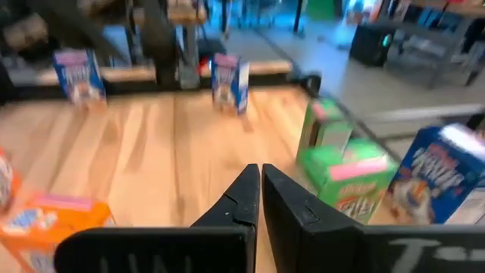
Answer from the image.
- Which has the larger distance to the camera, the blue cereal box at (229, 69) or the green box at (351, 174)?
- the blue cereal box
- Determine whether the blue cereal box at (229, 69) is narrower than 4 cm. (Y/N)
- N
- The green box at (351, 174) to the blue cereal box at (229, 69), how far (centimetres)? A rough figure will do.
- around 34 cm
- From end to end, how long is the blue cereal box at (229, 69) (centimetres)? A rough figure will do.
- around 11 cm
